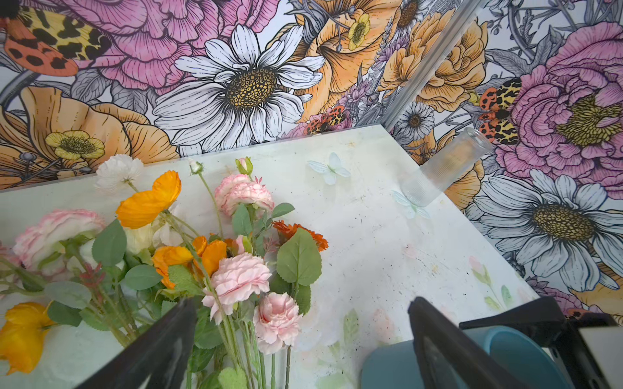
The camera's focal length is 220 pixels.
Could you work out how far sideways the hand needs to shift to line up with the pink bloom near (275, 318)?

3.2 cm left

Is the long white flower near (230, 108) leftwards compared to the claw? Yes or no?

yes

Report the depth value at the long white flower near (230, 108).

~43.4 cm

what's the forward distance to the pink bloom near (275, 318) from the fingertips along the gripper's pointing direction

~11.1 cm

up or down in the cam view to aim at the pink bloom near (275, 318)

down

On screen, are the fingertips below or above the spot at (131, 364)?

above

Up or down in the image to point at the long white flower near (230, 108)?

up

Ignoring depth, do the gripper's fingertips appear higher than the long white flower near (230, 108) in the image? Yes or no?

no

